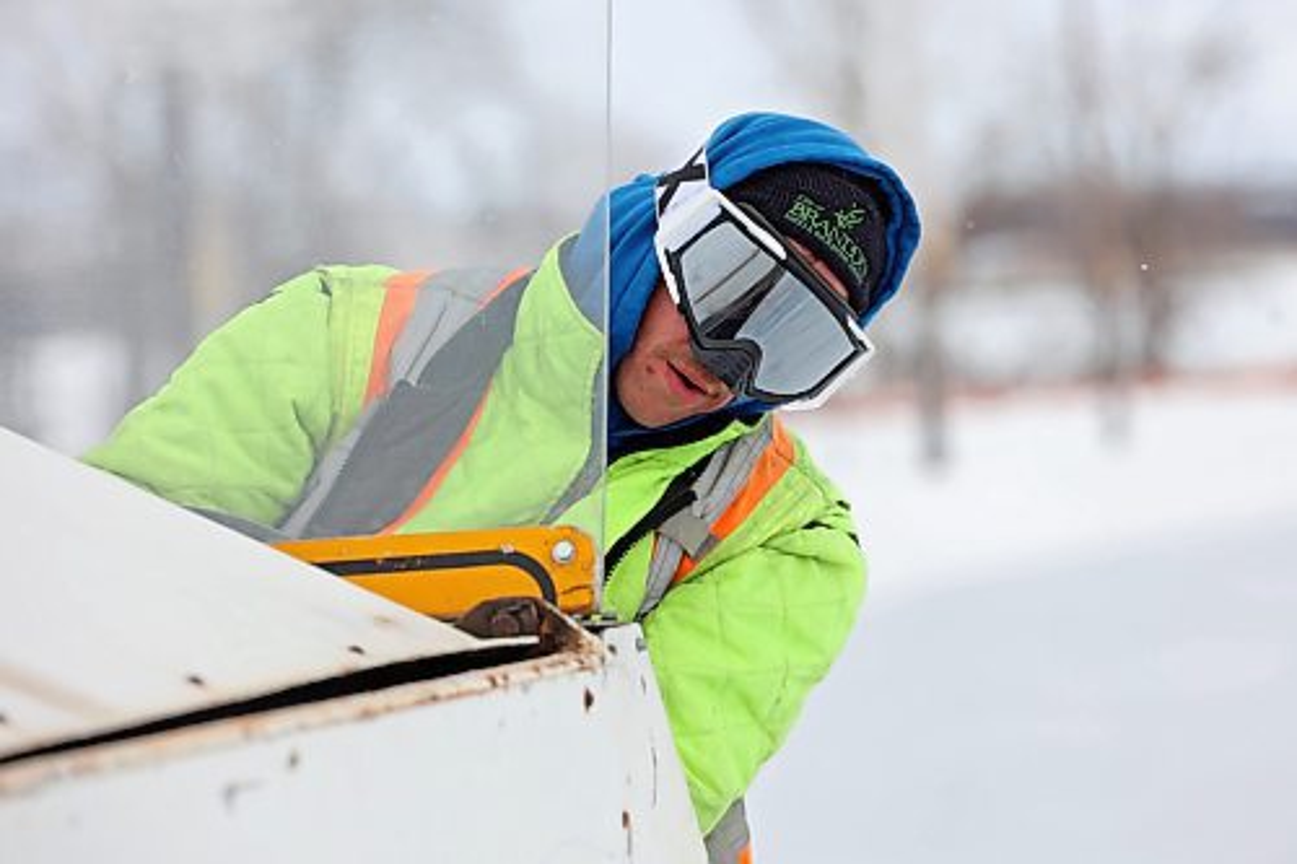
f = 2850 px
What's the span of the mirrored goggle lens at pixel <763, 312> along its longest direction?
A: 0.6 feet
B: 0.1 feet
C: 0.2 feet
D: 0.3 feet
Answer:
A
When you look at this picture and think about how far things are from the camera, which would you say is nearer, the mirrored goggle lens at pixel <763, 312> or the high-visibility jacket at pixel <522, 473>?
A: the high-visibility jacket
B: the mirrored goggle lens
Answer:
A
